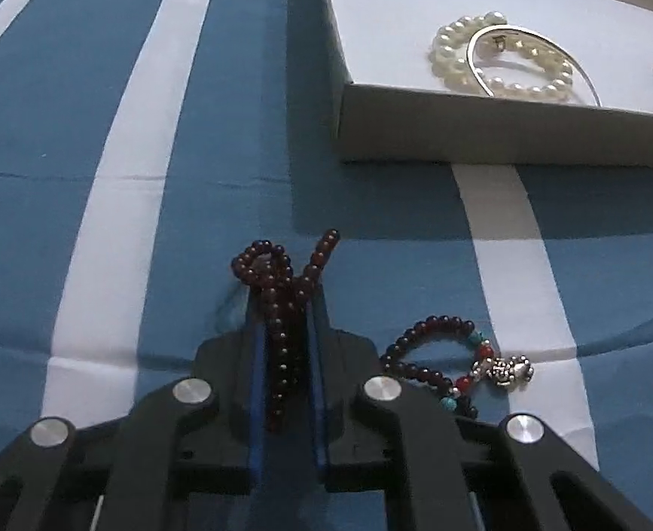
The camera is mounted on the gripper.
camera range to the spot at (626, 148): 0.158 m
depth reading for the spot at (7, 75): 0.179 m
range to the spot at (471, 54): 0.182 m
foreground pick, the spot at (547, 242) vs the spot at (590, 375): the spot at (590, 375)
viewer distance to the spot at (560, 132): 0.149 m
